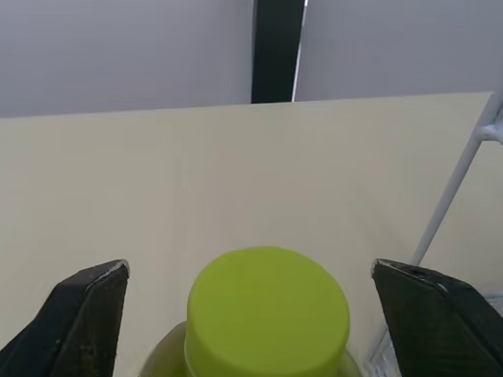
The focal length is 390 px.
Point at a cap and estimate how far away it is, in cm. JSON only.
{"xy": [267, 330], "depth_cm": 6.2}
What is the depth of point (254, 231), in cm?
31.2
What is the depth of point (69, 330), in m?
0.064
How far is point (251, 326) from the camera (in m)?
0.063
